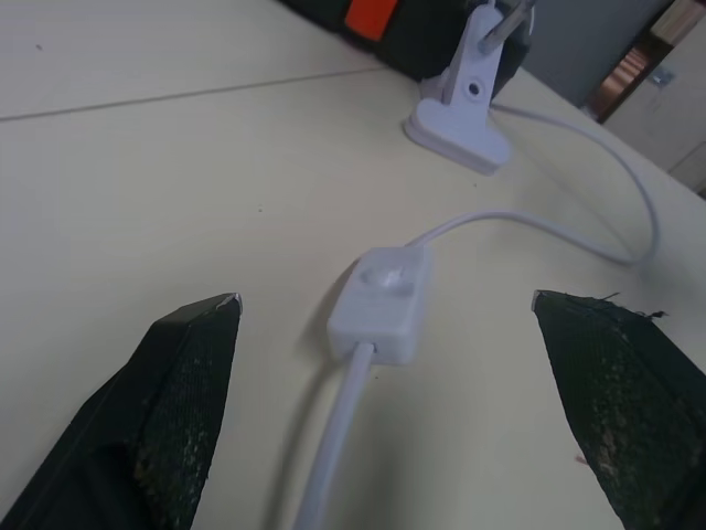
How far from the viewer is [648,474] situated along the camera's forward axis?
0.07 metres

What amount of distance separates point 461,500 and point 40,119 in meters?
0.20

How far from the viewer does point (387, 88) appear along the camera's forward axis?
314 mm

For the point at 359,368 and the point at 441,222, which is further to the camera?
the point at 441,222

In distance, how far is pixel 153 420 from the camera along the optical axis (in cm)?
6.1

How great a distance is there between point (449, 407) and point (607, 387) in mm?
81

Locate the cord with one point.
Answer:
(337,443)

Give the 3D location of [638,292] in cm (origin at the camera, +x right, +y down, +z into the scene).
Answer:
(18.1, 1.5, 27.3)

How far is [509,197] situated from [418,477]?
0.20 m

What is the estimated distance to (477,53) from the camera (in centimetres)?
27.9

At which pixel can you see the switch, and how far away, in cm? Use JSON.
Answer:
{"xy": [383, 301], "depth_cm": 14.0}

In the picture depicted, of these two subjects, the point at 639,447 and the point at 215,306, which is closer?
the point at 639,447

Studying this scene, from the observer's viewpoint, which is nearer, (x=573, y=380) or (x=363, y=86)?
(x=573, y=380)

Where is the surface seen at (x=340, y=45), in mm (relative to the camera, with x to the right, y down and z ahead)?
(-9, -168, 328)

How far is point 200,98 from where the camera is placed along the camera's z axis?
0.21m

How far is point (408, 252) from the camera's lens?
0.17 metres

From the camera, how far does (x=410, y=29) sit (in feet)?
1.02

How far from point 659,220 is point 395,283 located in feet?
1.11

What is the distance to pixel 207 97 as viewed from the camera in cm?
21.3
